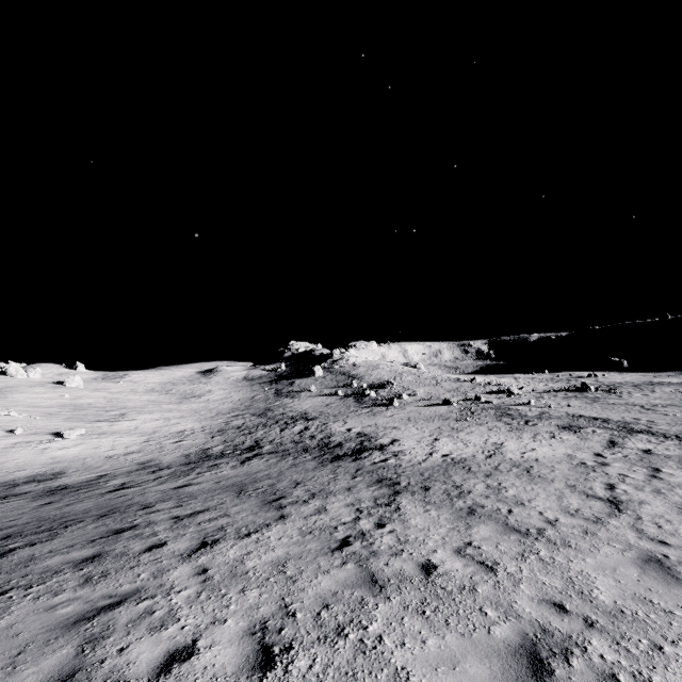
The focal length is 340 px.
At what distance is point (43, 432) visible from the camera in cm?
3044

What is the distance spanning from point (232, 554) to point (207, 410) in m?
53.1

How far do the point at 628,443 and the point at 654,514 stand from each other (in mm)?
12268

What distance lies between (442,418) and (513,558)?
91.7 ft

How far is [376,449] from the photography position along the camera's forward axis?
20.8 meters

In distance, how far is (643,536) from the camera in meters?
7.39

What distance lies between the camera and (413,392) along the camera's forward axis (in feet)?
194

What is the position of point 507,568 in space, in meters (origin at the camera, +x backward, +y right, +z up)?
(-6.11, 2.99, -4.07)

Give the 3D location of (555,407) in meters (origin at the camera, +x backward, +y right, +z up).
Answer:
(-36.47, 22.96, -7.12)

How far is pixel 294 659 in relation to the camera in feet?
13.1

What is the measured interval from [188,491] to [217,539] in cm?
617

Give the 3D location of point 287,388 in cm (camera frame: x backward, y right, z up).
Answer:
(-7538, -1190, -1048)

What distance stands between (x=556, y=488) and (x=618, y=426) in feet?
58.3

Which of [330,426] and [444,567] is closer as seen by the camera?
[444,567]

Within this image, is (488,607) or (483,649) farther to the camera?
(488,607)

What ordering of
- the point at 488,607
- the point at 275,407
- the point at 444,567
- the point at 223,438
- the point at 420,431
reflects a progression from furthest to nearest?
the point at 275,407
the point at 223,438
the point at 420,431
the point at 444,567
the point at 488,607

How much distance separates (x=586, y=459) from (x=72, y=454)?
32833mm

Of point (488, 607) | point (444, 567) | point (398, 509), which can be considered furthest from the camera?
point (398, 509)

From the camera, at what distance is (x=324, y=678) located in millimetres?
3711

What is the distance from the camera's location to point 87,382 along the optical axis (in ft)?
260

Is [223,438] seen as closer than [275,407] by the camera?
Yes

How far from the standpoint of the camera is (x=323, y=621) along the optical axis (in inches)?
184

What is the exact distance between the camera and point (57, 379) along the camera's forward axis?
77438mm
